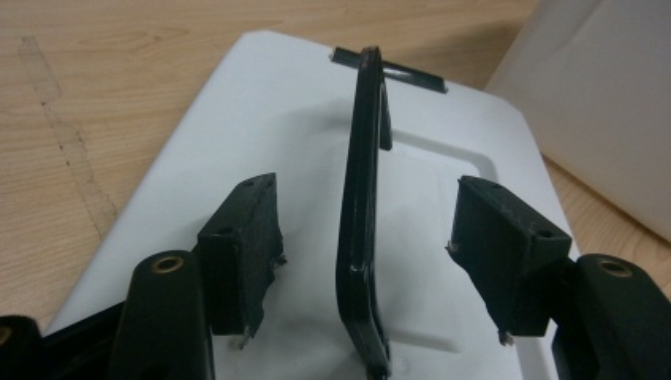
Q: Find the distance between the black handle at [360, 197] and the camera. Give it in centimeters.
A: The depth is 7 centimeters.
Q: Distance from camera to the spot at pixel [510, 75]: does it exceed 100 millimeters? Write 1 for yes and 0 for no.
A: 1
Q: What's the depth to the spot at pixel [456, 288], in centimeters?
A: About 12 centimeters.
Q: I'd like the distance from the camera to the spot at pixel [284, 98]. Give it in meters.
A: That's 0.17 meters.
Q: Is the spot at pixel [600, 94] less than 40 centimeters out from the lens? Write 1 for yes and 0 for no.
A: 1
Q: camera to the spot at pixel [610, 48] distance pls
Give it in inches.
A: Its depth is about 7 inches.
